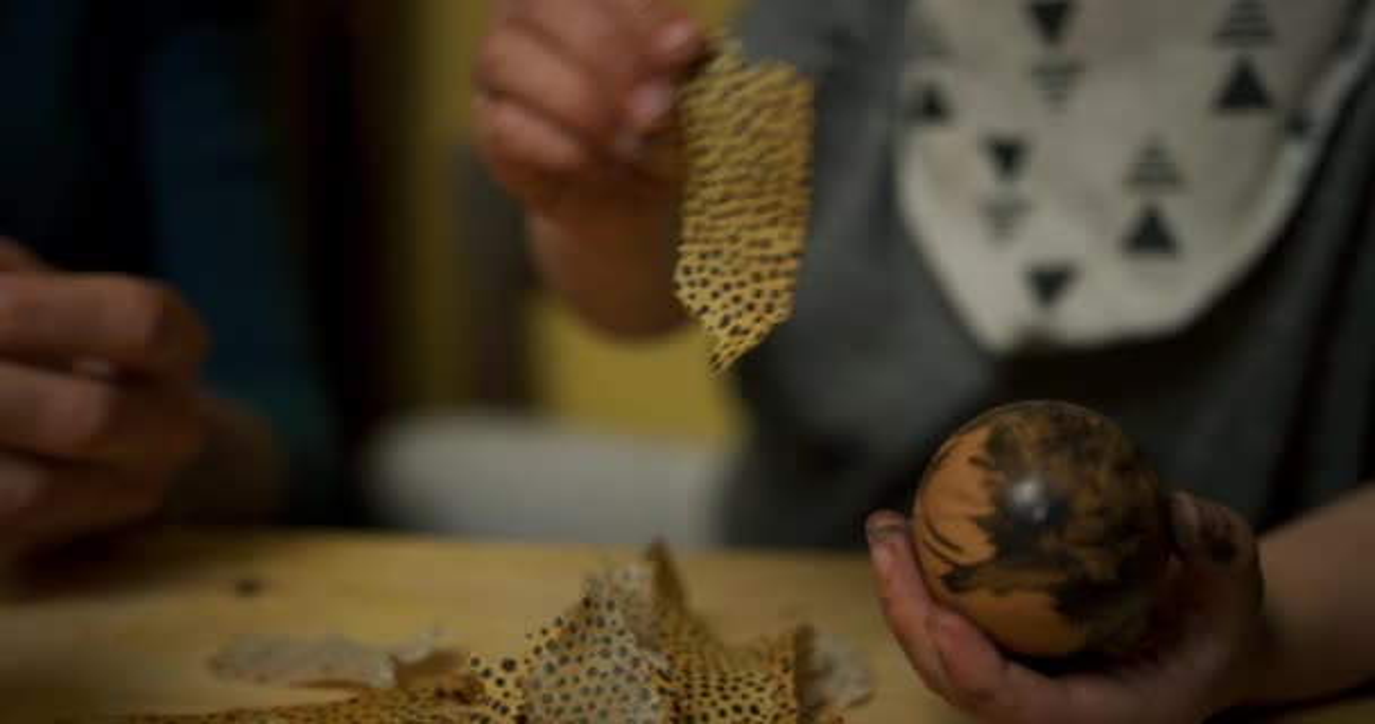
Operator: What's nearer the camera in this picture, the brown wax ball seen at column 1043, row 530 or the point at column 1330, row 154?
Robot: the brown wax ball seen at column 1043, row 530
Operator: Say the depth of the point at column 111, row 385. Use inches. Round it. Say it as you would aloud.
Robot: twenty-six inches
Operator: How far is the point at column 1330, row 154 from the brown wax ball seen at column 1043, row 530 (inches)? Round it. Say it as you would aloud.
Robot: thirteen inches
